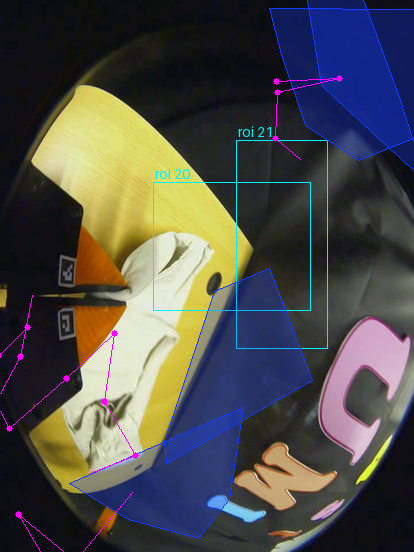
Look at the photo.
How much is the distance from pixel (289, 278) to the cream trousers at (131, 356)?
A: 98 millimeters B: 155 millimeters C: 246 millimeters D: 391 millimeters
D
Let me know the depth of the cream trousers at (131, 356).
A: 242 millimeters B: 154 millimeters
A
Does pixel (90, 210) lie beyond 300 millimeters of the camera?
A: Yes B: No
B
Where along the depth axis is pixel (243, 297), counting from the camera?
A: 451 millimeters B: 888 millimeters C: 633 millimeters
A
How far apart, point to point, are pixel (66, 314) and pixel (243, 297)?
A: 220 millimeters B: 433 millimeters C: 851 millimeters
B
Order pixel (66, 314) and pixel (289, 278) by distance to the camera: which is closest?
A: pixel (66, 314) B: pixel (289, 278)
A
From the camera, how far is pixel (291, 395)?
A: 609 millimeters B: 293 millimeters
B
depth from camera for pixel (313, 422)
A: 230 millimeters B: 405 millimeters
A
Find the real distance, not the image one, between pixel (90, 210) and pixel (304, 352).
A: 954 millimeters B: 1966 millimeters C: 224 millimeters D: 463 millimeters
D
